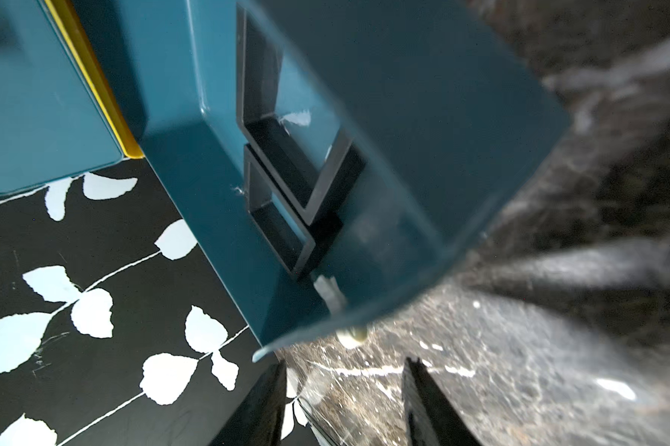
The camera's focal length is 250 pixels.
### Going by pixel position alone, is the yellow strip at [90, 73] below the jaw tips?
No.

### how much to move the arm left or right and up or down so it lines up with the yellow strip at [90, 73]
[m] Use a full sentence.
Aligning the claw with the yellow strip at [90, 73] in the gripper's own frame takes 0.141 metres left and 0.097 metres up.

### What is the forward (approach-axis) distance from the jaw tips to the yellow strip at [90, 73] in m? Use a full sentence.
The approach-axis offset between the TCP and the yellow strip at [90, 73] is 0.097 metres.

